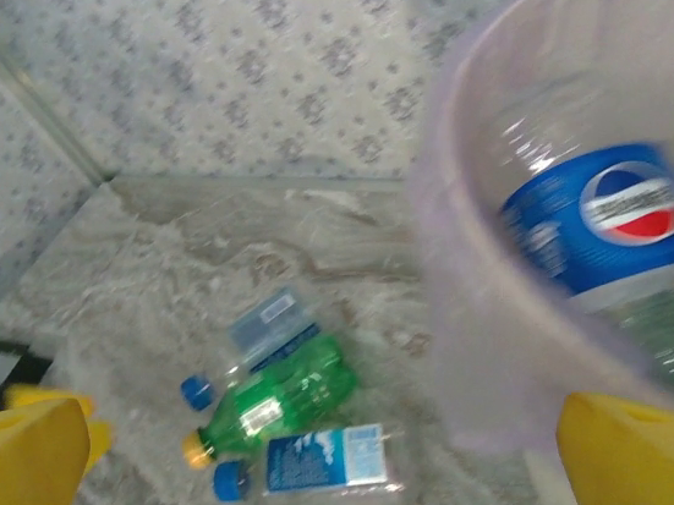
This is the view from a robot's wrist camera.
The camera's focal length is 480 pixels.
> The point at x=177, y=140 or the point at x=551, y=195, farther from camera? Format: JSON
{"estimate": "point at x=177, y=140"}
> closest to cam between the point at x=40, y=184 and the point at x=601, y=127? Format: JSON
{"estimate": "point at x=601, y=127"}
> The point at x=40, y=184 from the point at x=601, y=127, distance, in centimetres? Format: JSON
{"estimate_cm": 83.1}
